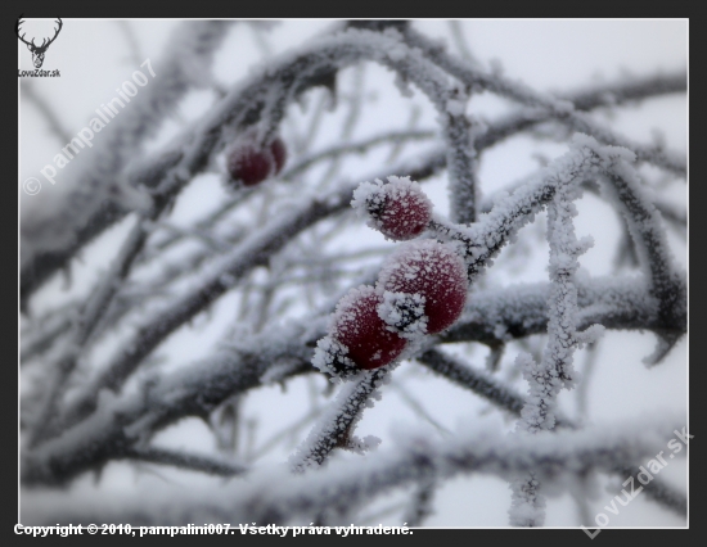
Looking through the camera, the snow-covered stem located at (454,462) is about 12.3 centimetres away.
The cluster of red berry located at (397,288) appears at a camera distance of 13.0 centimetres.
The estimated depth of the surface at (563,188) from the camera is 14.0 centimetres.
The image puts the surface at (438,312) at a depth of 13.0 centimetres.
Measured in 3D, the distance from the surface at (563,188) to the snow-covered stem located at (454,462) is 4.4 centimetres.
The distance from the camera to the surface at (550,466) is 11.8 centimetres.
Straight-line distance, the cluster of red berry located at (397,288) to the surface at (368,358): 1.0 centimetres.
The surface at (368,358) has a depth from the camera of 12.9 centimetres.
